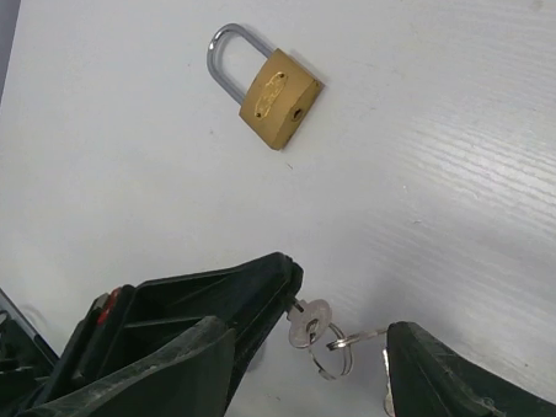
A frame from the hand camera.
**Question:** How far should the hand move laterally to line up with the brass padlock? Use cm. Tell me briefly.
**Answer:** Roughly 2.1 centimeters to the left for the brass padlock.

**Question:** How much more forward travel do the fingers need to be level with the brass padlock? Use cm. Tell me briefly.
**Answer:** Something like 22.1 centimeters.

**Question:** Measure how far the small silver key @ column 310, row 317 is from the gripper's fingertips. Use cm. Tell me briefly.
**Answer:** Distance is 3.5 centimeters.

